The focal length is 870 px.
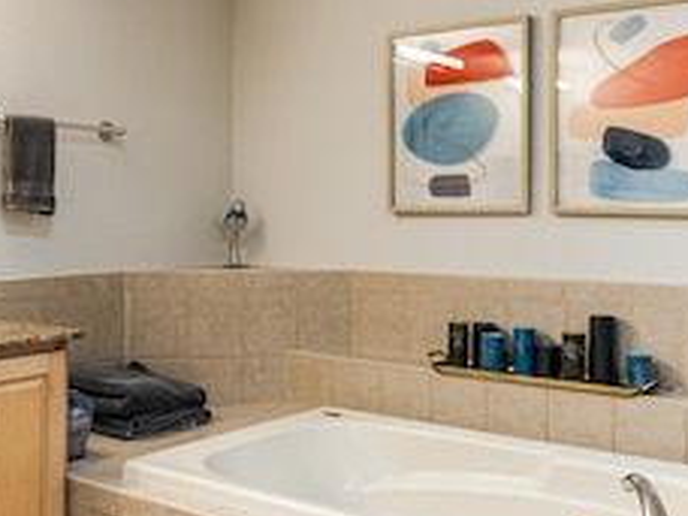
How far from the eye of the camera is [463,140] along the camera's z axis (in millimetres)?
3355

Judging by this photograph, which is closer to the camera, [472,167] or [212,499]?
[212,499]

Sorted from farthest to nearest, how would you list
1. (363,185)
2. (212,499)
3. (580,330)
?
(363,185), (580,330), (212,499)

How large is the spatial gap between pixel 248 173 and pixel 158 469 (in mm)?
1723

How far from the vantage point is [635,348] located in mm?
2975

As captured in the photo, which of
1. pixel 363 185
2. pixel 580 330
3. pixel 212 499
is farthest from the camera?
pixel 363 185

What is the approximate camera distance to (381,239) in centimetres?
360

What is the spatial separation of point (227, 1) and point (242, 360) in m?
1.68

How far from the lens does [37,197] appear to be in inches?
121

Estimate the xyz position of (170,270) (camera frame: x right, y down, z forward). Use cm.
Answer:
(-74, 4, 368)

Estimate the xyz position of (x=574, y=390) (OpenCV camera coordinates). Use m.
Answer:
(0.76, 0.43, 2.92)

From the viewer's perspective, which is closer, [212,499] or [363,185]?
[212,499]

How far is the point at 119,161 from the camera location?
11.4ft

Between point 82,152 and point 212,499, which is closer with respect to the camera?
point 212,499

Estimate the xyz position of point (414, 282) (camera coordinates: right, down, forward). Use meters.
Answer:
(0.28, 0.09, 3.47)

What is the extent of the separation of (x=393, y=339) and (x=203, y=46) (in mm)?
1568

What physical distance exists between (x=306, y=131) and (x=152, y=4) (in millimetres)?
852

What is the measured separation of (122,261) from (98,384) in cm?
62

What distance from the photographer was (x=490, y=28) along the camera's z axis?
3.26 metres

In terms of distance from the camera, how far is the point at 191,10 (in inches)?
149

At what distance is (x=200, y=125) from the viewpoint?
12.7ft

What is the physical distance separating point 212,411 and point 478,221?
1264 mm

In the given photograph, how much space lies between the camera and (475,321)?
10.8ft
